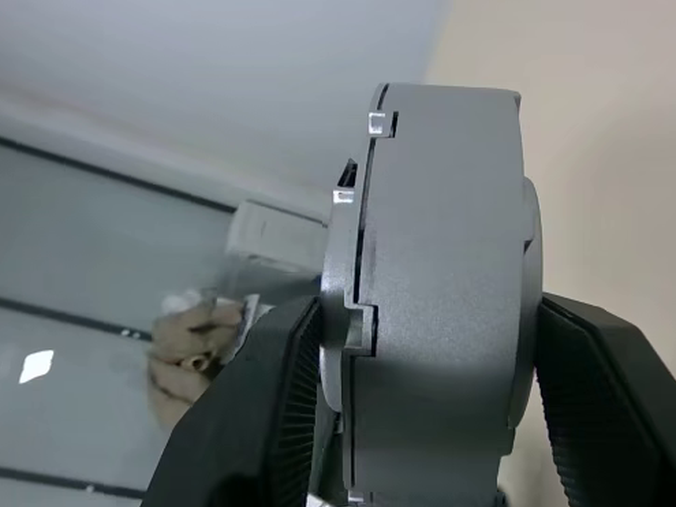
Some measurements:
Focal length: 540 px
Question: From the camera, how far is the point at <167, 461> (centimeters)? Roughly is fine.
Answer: Approximately 6 cm.

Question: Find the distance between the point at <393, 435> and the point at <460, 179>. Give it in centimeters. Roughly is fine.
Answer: I'd say 5 cm.

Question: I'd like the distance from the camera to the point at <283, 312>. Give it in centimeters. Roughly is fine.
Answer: The point at <283, 312> sits about 9 cm away.

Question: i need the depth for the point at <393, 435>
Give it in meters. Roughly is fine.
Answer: Somewhere near 0.09 m.

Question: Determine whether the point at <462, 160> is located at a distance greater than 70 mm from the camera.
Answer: yes

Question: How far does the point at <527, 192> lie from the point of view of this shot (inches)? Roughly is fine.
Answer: 4 in, roughly.

